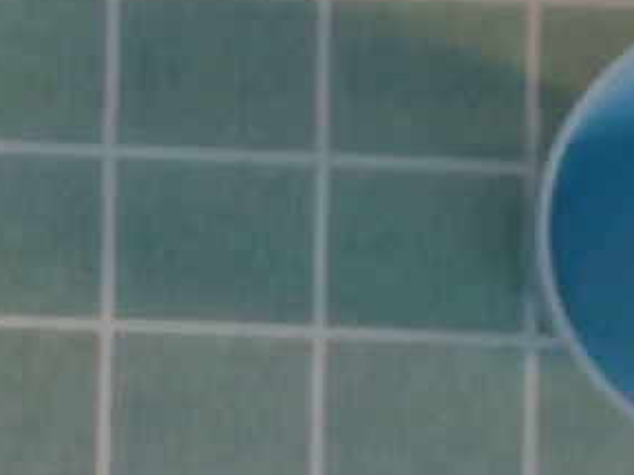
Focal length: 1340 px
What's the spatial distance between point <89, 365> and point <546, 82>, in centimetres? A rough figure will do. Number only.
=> 13
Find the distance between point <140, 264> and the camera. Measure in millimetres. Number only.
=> 328
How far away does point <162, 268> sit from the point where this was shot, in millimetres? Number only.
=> 328
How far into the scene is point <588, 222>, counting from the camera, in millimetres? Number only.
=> 327
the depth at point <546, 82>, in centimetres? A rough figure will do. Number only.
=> 33
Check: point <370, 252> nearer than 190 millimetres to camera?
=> no
